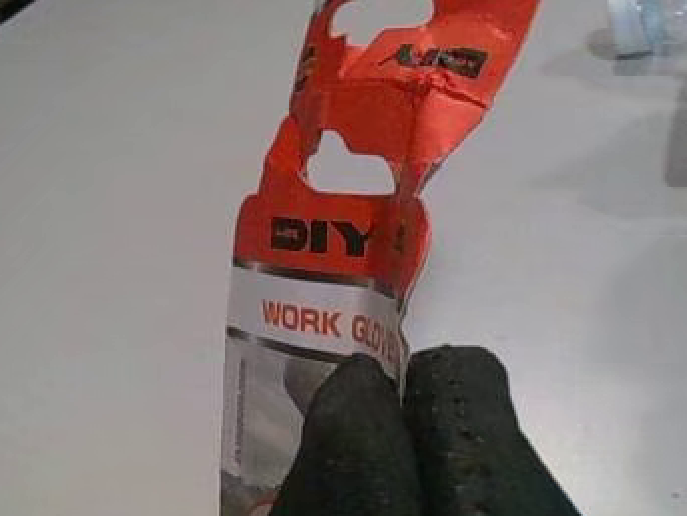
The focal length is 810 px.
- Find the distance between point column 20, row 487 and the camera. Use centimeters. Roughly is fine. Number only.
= 24
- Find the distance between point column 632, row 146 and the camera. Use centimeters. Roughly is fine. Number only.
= 31
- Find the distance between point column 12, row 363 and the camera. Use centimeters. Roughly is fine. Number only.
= 29
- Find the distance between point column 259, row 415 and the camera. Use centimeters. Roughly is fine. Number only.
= 13
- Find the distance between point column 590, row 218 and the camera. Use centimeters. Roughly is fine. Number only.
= 28
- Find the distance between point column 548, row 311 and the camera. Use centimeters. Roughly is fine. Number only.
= 25
